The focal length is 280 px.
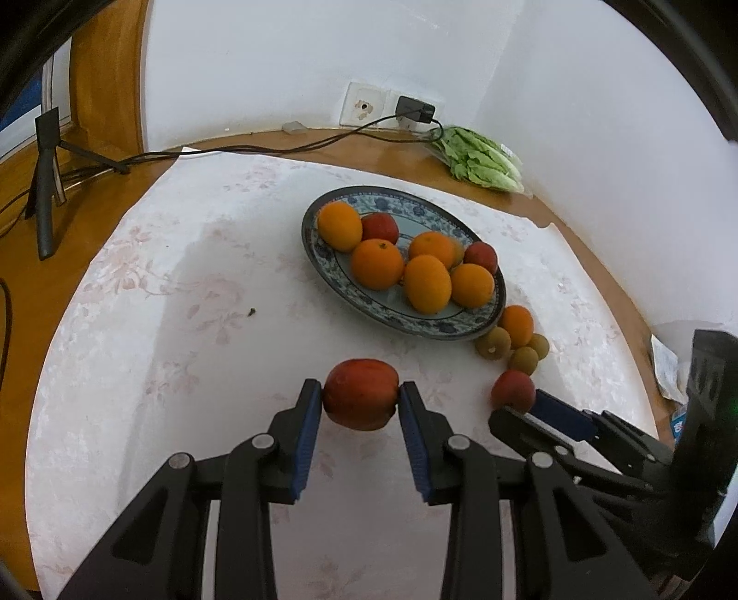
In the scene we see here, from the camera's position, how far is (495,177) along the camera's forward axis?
1.376 ft

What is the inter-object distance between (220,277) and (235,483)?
5.80 inches

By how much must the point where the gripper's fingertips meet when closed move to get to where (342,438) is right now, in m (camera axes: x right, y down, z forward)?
(-0.008, 0.028, 0.006)

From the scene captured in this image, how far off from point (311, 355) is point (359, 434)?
2.03 inches

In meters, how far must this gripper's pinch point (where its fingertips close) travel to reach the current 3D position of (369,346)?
0.047

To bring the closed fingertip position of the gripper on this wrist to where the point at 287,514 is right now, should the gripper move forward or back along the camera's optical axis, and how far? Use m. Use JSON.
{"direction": "back", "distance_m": 0.025}

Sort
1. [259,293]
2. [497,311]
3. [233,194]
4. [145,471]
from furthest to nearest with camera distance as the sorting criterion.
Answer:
[233,194] > [497,311] > [259,293] > [145,471]

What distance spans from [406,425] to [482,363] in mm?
116

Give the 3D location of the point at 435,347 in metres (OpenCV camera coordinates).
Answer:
(0.052, 0.021, 0.188)

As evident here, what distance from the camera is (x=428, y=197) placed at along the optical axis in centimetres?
33.3

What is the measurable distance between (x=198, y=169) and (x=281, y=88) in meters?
0.200

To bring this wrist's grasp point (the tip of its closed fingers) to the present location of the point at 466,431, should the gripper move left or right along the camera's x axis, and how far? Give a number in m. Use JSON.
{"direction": "right", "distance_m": 0.067}

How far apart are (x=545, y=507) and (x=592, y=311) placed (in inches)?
14.32

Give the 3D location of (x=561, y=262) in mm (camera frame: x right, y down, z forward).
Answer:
(302, -80, 339)

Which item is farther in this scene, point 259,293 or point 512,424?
point 259,293

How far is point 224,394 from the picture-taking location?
0.132 meters

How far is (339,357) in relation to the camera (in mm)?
164

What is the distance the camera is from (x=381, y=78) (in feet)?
1.256

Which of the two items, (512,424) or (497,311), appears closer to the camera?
(512,424)

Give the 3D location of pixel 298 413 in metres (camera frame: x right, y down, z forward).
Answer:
(-0.021, 0.034, 0.095)

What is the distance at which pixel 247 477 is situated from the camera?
6.2 cm

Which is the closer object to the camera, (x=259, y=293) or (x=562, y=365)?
(x=259, y=293)

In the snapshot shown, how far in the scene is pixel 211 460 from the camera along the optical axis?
0.073 meters

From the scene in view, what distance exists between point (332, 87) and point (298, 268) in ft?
1.248

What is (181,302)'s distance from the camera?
0.507ft

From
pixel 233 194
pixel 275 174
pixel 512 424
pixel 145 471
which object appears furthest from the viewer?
pixel 275 174

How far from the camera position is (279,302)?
17.5cm
